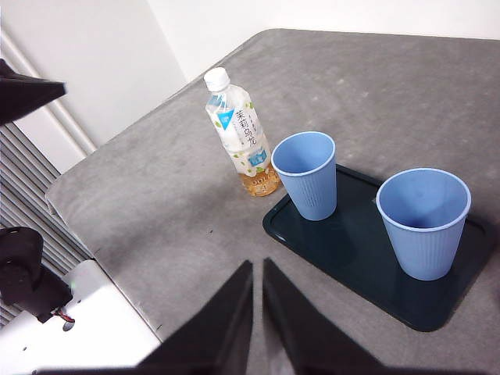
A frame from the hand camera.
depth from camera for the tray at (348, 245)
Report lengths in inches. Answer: 17.8
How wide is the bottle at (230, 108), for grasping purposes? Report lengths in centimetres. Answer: 5.7
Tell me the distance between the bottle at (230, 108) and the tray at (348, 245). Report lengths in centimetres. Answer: 23.3
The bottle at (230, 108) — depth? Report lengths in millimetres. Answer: 455
